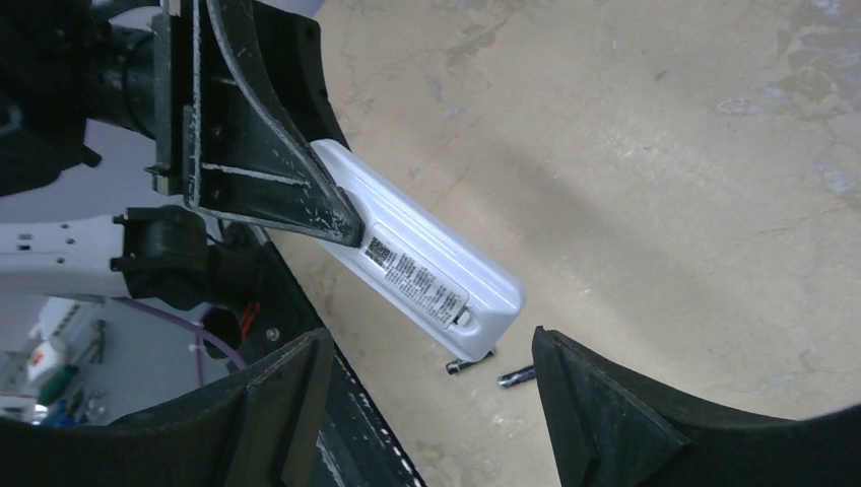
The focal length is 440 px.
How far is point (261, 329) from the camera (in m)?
0.49
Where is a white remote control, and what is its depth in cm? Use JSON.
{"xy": [435, 276], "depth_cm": 20.0}
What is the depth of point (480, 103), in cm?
43.2
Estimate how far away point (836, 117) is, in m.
0.28
